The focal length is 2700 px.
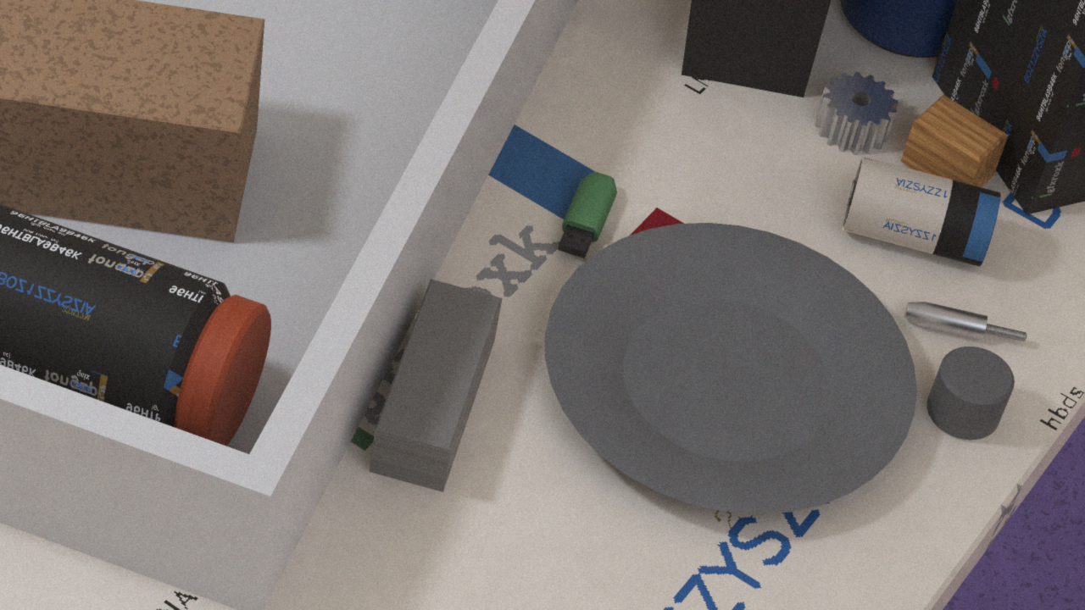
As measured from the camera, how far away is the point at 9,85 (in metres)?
1.066

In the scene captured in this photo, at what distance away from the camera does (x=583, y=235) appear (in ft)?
3.734

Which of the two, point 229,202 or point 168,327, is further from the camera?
point 229,202

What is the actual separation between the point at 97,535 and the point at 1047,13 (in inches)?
17.83

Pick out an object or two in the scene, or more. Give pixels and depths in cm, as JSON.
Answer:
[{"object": "gear", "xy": [856, 113], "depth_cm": 119.2}, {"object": "block", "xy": [954, 144], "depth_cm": 117.4}]

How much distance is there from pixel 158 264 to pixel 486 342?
134 mm

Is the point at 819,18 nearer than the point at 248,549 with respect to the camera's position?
No

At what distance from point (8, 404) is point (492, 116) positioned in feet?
0.860

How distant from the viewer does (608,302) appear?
111.0 cm

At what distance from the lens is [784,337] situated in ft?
3.672

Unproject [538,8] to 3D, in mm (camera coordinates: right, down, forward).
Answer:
(-2, -125, 1146)

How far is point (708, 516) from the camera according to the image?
105.8cm

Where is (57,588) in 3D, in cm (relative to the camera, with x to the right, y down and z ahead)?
(-17.9, 10.5, 99.7)

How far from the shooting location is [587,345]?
1.093 meters

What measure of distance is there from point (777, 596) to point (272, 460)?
0.692ft

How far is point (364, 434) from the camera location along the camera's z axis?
1063 mm

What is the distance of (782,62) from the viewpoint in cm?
120.7

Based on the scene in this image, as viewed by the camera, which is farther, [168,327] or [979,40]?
[979,40]
